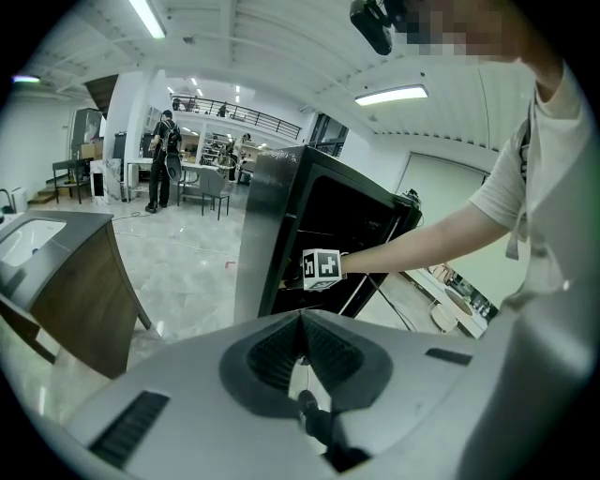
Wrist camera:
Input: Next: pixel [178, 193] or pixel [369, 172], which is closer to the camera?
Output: Pixel [178, 193] is closer.
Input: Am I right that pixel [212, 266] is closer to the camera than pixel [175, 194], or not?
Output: Yes.
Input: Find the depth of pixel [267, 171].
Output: Its depth is about 0.31 metres.
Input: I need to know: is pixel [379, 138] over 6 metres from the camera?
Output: No.
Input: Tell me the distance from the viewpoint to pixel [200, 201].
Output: Roughly 2.73 metres.
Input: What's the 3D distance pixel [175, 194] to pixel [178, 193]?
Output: Just about 0.64 metres.
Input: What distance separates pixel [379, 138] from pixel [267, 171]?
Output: Straight line: 4.40 metres.
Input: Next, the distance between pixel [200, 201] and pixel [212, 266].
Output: Roughly 2.24 metres in a straight line.
